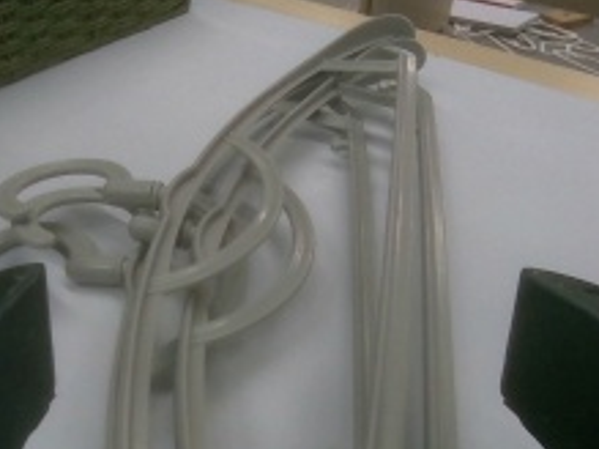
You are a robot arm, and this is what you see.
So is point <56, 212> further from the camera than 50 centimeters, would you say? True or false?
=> False
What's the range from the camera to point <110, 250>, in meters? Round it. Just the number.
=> 0.28
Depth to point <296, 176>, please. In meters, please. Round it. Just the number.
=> 0.34
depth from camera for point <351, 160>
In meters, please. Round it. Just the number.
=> 0.35
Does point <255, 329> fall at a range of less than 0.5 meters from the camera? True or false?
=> True
